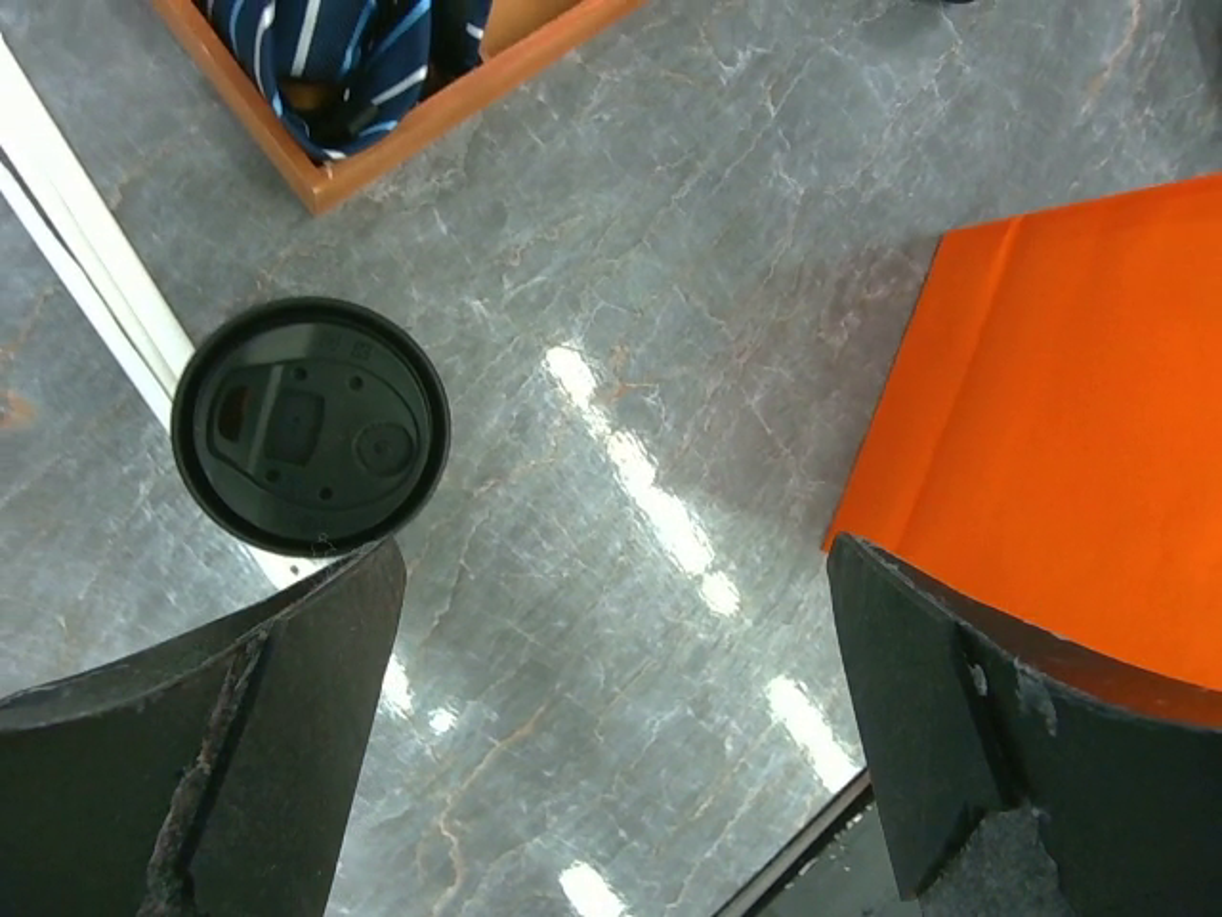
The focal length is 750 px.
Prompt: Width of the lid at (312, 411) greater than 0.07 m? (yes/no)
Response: Yes.

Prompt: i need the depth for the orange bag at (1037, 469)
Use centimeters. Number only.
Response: 33.3

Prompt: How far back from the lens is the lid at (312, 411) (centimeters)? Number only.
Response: 24.2

